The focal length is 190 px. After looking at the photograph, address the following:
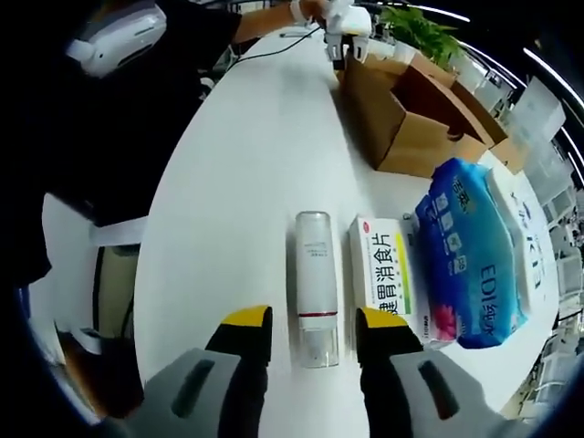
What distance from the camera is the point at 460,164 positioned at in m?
0.106

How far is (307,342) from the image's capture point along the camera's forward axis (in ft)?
0.400

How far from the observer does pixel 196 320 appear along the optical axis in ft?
0.435

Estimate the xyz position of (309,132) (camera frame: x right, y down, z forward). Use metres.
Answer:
(0.004, -0.125, 0.246)

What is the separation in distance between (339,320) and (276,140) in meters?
0.221

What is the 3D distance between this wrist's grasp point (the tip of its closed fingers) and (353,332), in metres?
0.052

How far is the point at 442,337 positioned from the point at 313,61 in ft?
2.132

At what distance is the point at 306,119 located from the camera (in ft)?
0.858

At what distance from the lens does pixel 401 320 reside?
0.084m

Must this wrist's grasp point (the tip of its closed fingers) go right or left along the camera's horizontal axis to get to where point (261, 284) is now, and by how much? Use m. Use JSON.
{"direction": "left", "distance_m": 0.050}

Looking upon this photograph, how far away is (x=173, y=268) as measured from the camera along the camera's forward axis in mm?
149

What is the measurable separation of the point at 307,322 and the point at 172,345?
132mm

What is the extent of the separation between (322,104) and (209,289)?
32.0 centimetres

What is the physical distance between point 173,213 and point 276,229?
4.65 inches

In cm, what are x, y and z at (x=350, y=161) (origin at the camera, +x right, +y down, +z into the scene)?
(5.5, -7.8, 22.9)

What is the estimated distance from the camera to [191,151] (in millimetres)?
215

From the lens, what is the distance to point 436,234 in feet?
0.454

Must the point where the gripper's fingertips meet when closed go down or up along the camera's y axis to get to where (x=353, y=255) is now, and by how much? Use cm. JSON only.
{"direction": "up", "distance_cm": 2.6}

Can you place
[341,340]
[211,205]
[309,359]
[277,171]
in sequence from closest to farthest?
[309,359] → [341,340] → [211,205] → [277,171]

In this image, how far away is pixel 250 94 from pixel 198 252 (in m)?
0.297

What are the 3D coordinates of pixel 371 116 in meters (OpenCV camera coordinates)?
(0.088, -0.144, 0.222)

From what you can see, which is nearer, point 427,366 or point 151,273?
point 427,366

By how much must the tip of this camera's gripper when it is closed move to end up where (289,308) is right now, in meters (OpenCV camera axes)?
(-0.026, 0.017, 0.022)

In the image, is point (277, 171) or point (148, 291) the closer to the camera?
point (148, 291)

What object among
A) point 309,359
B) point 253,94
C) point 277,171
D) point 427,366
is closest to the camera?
point 427,366

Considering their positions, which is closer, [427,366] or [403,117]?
[427,366]

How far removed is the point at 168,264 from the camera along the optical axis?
150 millimetres
